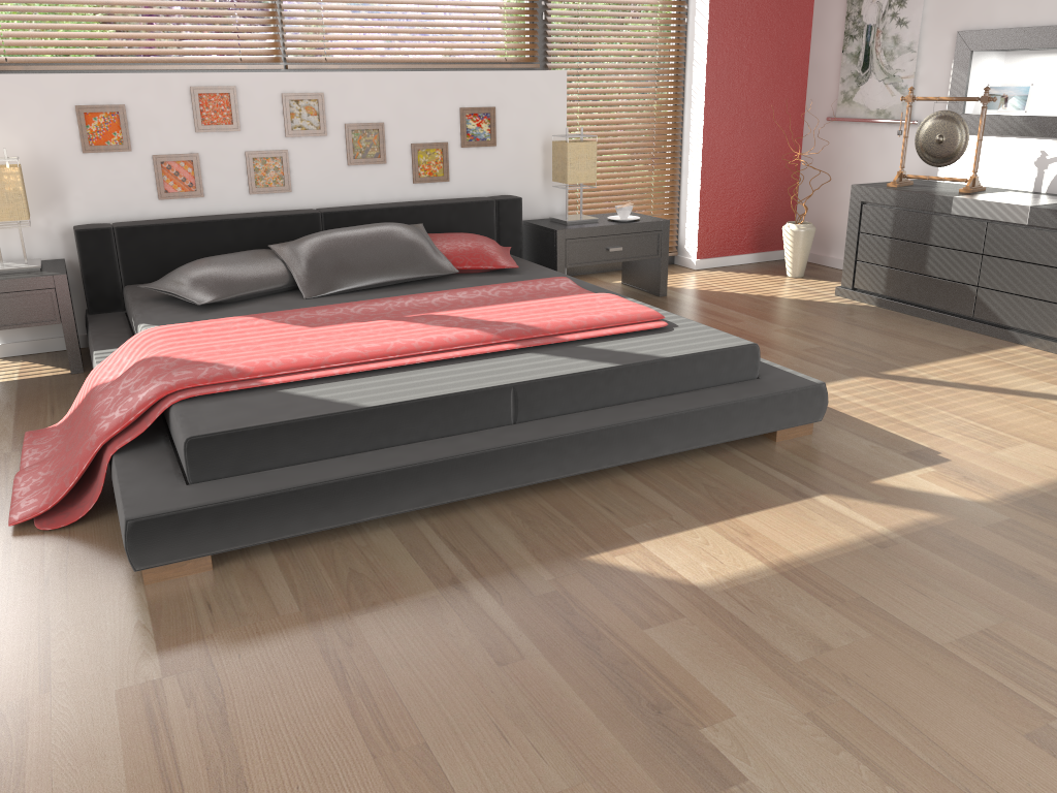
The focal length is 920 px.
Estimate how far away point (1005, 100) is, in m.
4.718
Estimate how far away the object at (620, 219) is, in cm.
502.0
